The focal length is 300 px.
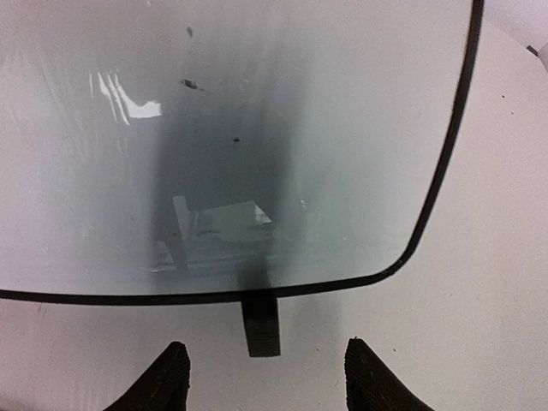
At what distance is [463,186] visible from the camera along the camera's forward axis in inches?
7.33

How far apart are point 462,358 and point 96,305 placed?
0.712 ft

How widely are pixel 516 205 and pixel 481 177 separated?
50mm

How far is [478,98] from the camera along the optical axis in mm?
230

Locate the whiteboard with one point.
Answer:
(257, 128)

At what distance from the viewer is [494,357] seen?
0.481ft

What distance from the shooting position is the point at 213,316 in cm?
13.3

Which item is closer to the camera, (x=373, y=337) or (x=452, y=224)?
(x=373, y=337)

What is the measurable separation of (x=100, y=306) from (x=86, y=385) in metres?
0.04

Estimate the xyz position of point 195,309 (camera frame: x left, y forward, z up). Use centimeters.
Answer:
(3.5, 13.3, -4.9)

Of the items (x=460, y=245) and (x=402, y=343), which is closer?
(x=402, y=343)

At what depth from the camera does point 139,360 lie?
0.12m

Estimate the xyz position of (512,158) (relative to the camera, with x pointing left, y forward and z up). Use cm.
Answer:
(-23.3, 21.2, 4.5)

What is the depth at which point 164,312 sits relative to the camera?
13.0 centimetres

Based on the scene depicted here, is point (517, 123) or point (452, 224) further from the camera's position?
point (517, 123)

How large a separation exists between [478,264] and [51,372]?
0.883 feet

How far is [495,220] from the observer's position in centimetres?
18.3

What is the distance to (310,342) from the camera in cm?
13.6
